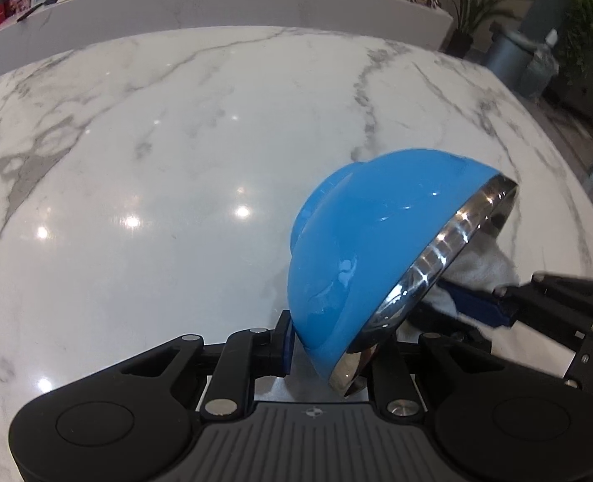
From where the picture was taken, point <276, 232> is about 21.3 cm away.
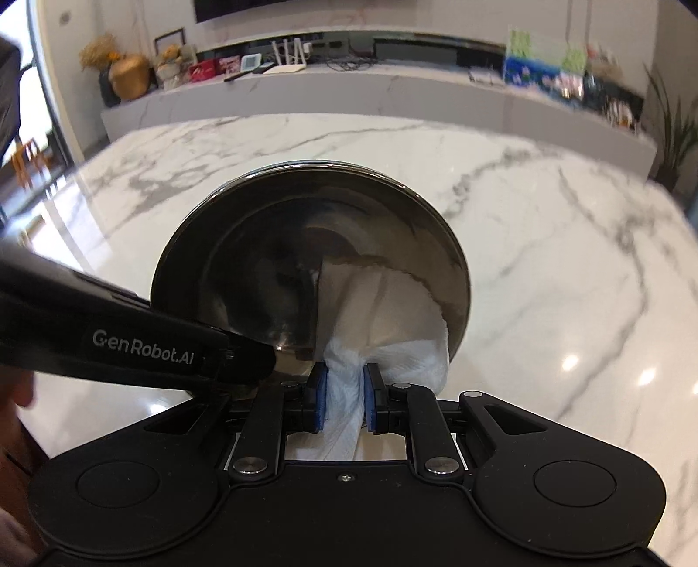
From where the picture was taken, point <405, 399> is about 9.7 cm away.
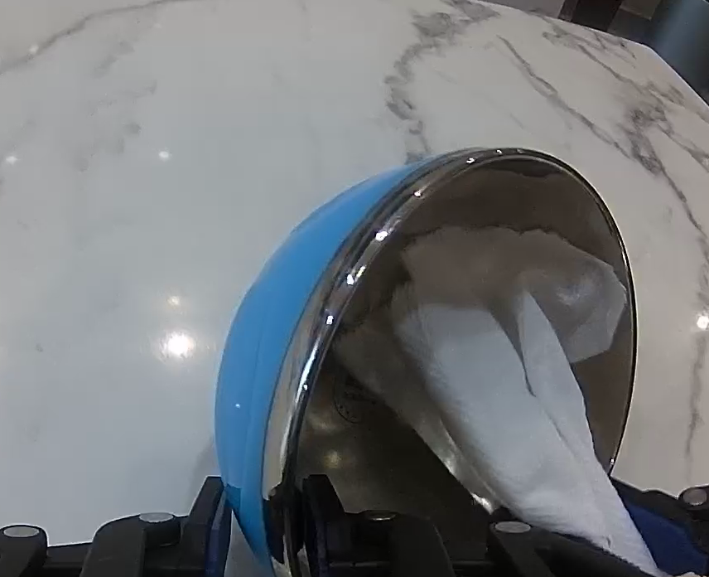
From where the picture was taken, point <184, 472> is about 18.2 cm away.
